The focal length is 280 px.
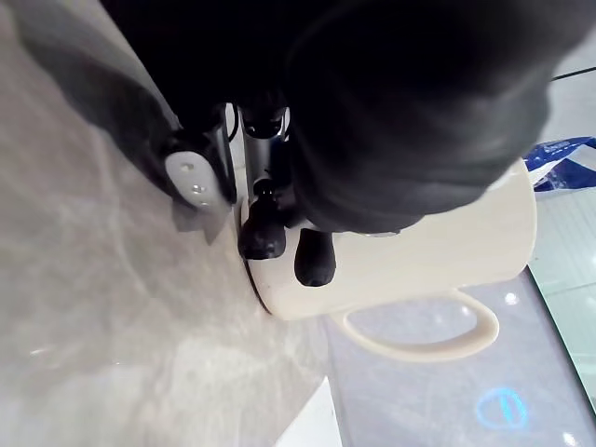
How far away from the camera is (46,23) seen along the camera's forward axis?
0.07 meters

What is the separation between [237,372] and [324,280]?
6.1cm

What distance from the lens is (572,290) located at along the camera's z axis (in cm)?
38.3

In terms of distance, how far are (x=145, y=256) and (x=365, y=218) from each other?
0.07m

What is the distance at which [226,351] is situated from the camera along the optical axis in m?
0.12

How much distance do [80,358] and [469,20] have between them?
0.314 ft

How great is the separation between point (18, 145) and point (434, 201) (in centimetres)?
9.4

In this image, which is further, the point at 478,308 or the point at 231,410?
the point at 478,308

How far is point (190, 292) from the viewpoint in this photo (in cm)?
10.8

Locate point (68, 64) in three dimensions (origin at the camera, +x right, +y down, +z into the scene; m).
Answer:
(-0.063, -0.045, 0.075)

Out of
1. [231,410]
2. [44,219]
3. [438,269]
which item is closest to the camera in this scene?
[44,219]

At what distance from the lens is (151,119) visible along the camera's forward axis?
4.16 inches

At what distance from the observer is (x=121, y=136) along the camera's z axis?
0.09 meters

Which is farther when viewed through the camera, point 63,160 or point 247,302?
point 247,302

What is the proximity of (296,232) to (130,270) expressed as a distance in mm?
67

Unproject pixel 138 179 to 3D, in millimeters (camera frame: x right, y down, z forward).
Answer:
(-54, -18, 92)

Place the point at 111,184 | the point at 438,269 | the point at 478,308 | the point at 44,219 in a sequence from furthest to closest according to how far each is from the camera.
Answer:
the point at 478,308 → the point at 438,269 → the point at 111,184 → the point at 44,219

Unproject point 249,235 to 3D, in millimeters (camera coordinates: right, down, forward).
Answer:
(-21, 1, 106)

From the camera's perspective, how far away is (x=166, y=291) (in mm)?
95

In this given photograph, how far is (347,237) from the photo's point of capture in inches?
5.90

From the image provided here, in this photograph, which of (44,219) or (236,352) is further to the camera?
(236,352)

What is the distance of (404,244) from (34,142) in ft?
0.47

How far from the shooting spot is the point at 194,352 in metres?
0.10
